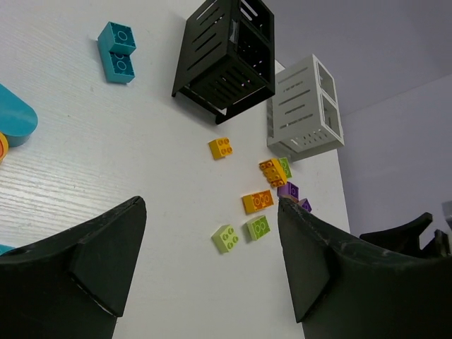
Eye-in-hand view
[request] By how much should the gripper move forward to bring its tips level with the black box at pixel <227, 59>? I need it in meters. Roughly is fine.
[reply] 0.28 meters.
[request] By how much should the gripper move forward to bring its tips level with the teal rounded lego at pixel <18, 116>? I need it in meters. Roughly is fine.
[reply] 0.12 meters.
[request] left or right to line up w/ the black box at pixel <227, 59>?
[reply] Right.
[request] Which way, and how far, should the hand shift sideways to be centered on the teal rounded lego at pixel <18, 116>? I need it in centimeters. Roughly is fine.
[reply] 19 centimeters left.
